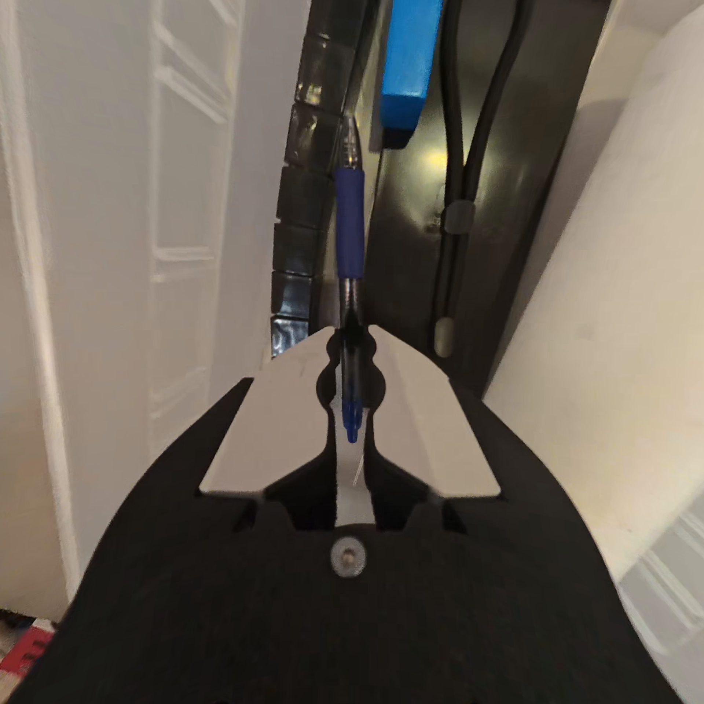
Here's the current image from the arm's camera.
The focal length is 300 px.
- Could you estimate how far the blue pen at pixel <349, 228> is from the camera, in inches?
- 4.7 inches.
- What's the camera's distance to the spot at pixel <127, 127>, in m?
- 0.064 metres.
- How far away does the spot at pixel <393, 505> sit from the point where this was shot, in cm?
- 7.3 centimetres.
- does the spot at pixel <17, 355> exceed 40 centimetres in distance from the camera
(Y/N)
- N.
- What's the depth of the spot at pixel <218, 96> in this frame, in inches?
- 3.3 inches.
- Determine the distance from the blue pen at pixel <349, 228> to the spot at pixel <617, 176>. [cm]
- 8.6 centimetres.
